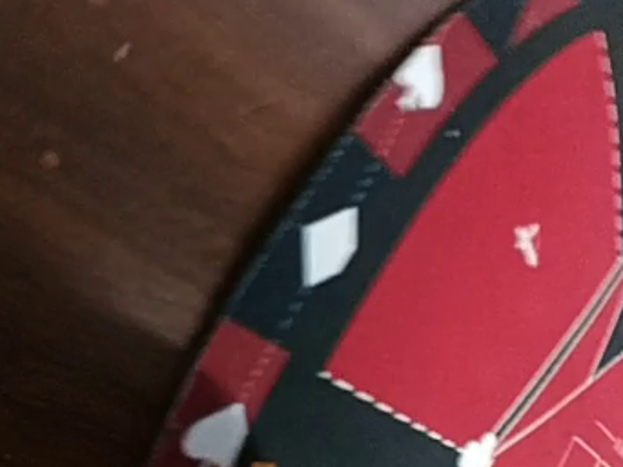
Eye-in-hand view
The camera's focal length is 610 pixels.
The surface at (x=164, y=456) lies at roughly 103 millimetres from the camera.
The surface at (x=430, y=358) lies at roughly 141 millimetres from the camera.
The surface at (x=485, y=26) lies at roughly 137 millimetres from the camera.
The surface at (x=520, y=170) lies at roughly 151 millimetres from the camera.
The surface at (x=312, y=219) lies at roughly 114 millimetres from the camera.
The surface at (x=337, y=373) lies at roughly 124 millimetres from the camera.
